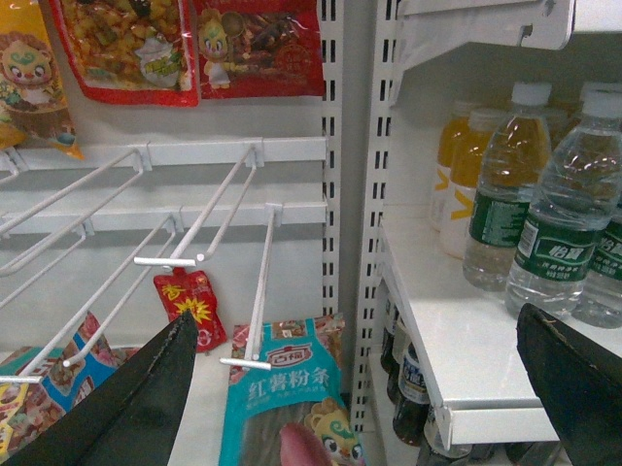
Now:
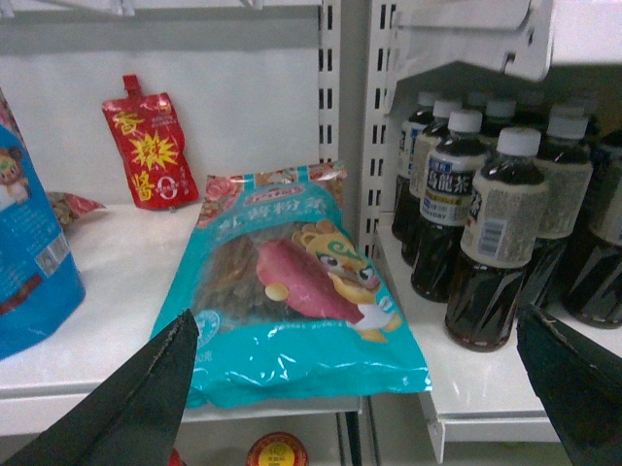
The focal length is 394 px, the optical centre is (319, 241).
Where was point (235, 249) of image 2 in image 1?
[263, 425]
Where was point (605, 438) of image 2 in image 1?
on the gripper
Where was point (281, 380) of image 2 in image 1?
out of view
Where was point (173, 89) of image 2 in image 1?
[208, 267]
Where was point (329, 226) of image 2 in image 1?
[331, 404]
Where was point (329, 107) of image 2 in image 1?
[332, 273]
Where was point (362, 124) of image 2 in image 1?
[358, 283]
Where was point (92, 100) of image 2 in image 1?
[146, 274]
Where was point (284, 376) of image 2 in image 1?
out of view
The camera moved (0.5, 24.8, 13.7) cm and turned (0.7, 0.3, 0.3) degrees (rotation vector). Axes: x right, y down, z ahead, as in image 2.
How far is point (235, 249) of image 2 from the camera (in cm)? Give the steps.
Match in image 1: (263, 425)
Lens distortion: small
With the camera's turn undone = (263, 425) rotated by (-0.7, -0.3, -0.3) degrees = (262, 431)
Shift in y = 431 - 249 = 182 px
Pixels from centre = 431 - 241 = 190 px
Depth = (focal length * move down - pixels from centre * move ahead) / shift = (394 * 24.8 - 190 * 13.7) / 182 = (9771.2 - 2603) / 182 = 7168.2 / 182 = 39.4 cm
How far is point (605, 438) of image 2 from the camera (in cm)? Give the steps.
Match in image 1: it moves with the camera, so can't triangulate
Depth by eye ≈ 7.5 cm
